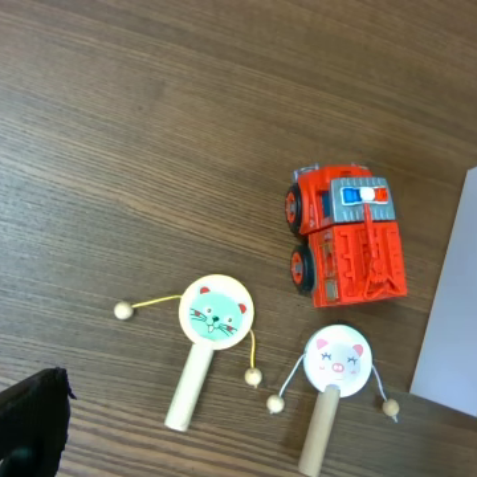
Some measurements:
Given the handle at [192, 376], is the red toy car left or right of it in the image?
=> right
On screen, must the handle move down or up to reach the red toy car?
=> up
